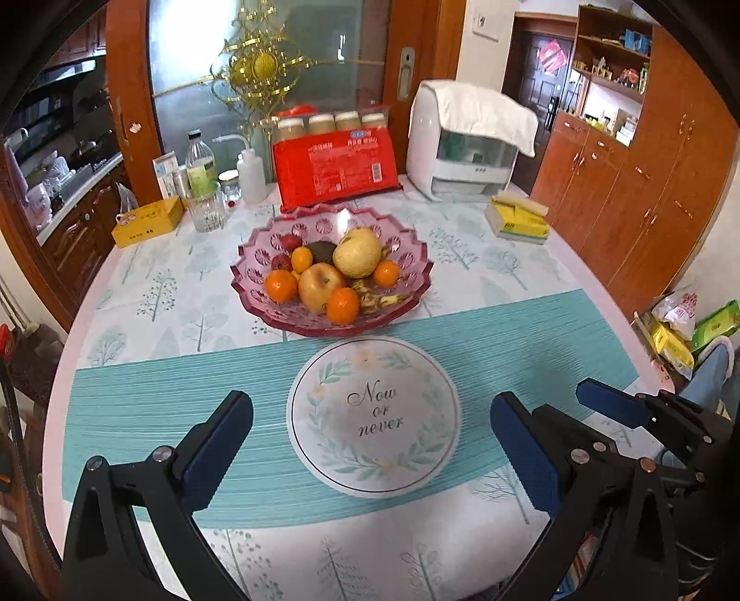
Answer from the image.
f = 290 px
Operator: If the image were mirrored left-to-right, which side would the red apple be on relative to the yellow tissue pack, right or left?
Robot: right
Operator: Suppose the yellow tissue pack gets flicked horizontally so it leaves the picture as soon as possible. Does it go right or left?
Robot: right
